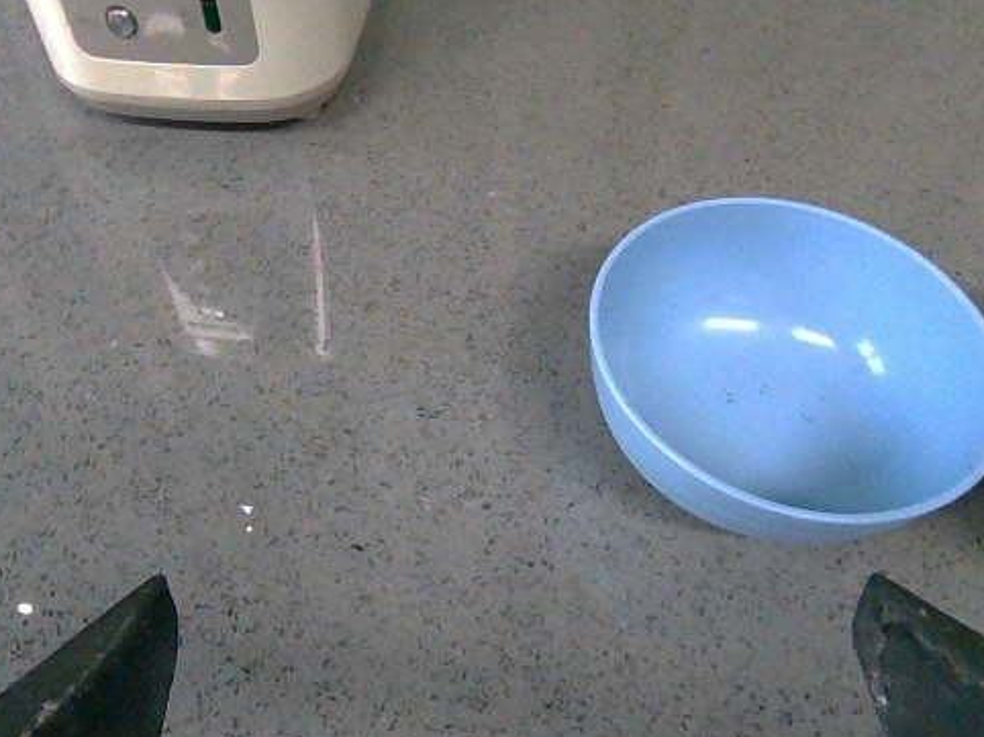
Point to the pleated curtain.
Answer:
I don't see any pleated curtain in this image.
